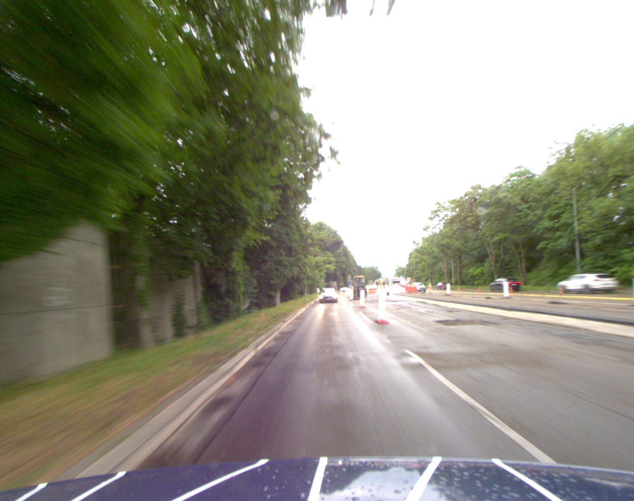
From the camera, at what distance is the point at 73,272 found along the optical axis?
24.6 feet

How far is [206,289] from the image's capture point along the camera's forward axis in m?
18.1

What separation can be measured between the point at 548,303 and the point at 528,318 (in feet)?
20.0

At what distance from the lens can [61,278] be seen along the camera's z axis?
7.17 meters

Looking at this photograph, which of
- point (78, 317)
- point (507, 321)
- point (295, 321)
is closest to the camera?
point (78, 317)

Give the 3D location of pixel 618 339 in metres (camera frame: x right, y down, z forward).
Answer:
(7.90, 2.34, 8.40)

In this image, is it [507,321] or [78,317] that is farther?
[507,321]

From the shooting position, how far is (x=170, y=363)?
694 cm

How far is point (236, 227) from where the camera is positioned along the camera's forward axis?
47.5 feet

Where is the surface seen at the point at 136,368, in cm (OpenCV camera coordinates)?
(-362, 239, 665)

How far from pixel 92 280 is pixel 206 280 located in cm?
1016

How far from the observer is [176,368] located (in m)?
6.44

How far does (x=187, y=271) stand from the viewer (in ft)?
39.2

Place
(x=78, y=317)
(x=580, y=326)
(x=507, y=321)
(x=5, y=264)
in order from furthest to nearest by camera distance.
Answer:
(x=507, y=321)
(x=580, y=326)
(x=78, y=317)
(x=5, y=264)

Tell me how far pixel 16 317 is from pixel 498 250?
58.1m

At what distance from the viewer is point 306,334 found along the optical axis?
11408 mm

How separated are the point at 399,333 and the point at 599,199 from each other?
2413cm

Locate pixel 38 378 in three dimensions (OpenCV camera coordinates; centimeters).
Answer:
(-539, 250, 641)

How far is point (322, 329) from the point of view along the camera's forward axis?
12514 mm

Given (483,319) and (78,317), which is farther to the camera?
(483,319)

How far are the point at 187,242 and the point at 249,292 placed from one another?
44.3 feet

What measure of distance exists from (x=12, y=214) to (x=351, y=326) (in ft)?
33.7

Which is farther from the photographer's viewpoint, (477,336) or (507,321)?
(507,321)
